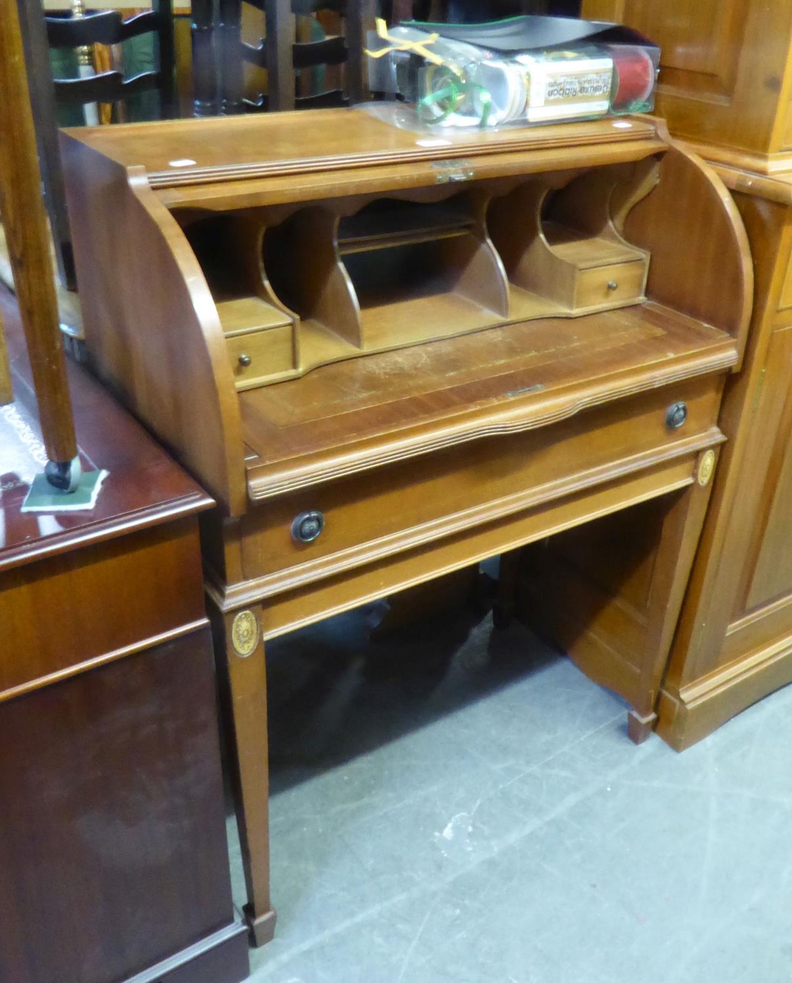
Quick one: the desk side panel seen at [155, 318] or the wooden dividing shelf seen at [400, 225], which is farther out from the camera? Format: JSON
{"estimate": "wooden dividing shelf"}
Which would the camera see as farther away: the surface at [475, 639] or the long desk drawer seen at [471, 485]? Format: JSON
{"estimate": "surface at [475, 639]"}
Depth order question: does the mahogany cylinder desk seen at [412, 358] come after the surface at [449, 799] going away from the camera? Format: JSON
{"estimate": false}
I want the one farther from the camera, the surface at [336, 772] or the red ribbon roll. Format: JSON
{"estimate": "surface at [336, 772]"}
